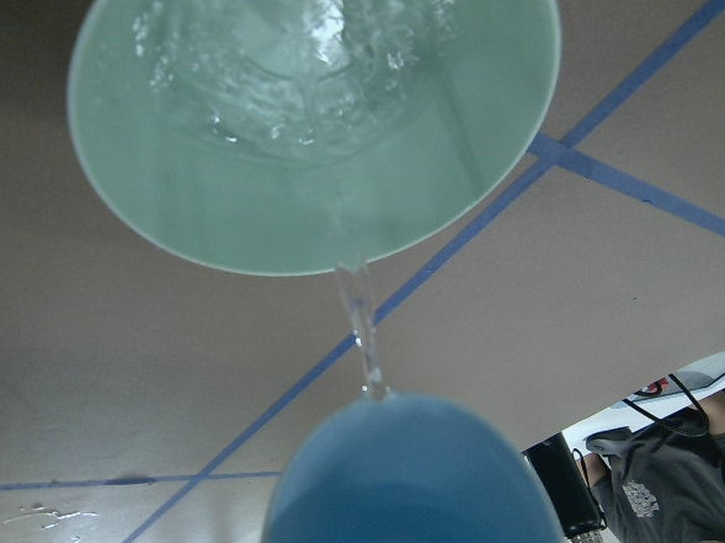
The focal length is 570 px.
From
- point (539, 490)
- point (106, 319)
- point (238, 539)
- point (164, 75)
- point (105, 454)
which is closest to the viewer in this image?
point (164, 75)

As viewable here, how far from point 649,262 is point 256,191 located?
0.27 m

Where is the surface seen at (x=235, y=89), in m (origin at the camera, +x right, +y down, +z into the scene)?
(-0.038, -0.055, 0.171)

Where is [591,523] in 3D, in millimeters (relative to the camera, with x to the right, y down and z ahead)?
(331, 365, 822)

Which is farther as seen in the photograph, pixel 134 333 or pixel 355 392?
pixel 355 392

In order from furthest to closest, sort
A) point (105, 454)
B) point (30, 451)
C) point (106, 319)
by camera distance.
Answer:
point (105, 454)
point (30, 451)
point (106, 319)

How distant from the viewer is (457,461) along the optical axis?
0.18 meters

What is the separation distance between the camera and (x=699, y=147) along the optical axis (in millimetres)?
266

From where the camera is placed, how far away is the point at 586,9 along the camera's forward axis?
0.614 ft

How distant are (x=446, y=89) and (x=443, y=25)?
0.75 inches

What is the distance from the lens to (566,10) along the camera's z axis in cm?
18.6

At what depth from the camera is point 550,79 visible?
5.73 inches

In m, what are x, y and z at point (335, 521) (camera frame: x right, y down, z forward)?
(-0.008, 0.070, 0.159)

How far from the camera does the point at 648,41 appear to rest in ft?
0.67

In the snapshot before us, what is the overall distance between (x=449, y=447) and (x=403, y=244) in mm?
67

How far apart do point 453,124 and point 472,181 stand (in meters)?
0.02

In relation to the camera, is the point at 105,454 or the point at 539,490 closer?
the point at 539,490

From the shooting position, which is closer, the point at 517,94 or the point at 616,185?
the point at 517,94

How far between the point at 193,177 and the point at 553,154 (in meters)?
0.15

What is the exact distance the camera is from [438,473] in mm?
170

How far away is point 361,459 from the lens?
0.552ft

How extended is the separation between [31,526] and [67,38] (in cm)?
45.6

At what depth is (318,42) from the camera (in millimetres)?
166
